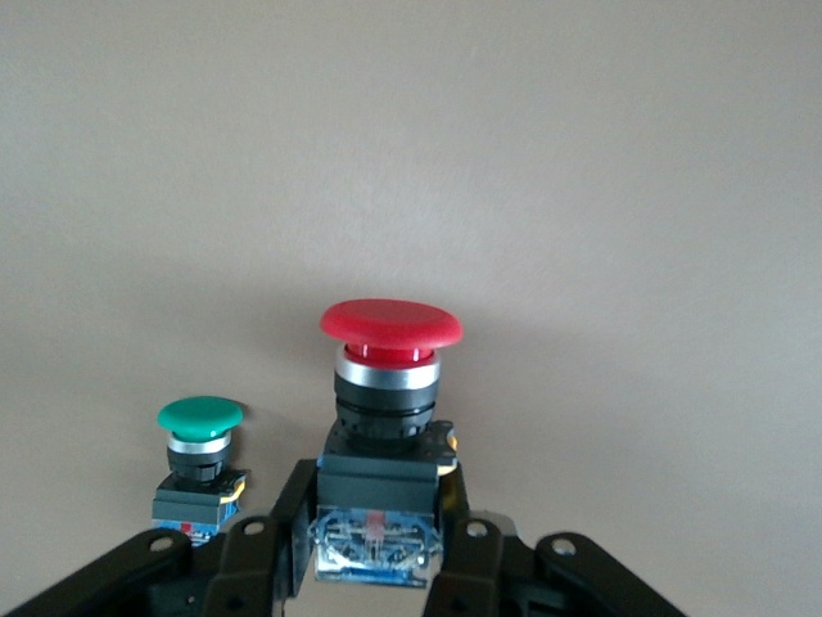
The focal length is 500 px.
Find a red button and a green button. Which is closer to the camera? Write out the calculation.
Red button: pixel (389, 325), depth ≈ 13.6 cm
Green button: pixel (199, 417), depth ≈ 23.6 cm
Depths: 13.6 < 23.6
Closer to the camera: red button
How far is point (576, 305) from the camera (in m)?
0.257
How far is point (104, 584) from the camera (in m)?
0.097
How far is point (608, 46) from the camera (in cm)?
24.6
